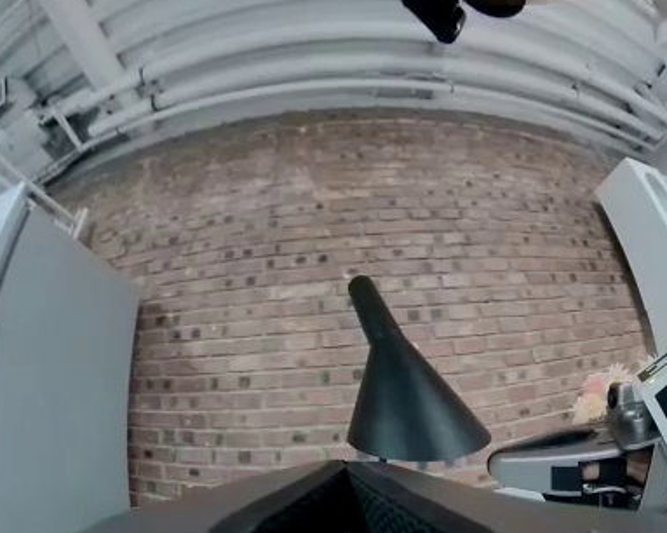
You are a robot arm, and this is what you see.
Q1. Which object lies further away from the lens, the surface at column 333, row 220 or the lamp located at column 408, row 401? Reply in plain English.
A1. The surface at column 333, row 220.

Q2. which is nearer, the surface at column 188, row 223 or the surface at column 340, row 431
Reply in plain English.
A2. Should be the surface at column 340, row 431.

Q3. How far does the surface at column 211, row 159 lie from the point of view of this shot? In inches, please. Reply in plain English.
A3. About 50.0 inches from the camera.

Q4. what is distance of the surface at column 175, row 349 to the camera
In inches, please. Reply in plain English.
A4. 31.7 inches.

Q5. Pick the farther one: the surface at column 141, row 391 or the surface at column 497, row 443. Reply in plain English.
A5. It's the surface at column 141, row 391.

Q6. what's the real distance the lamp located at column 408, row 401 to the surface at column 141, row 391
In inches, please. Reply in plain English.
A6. About 37.9 inches.

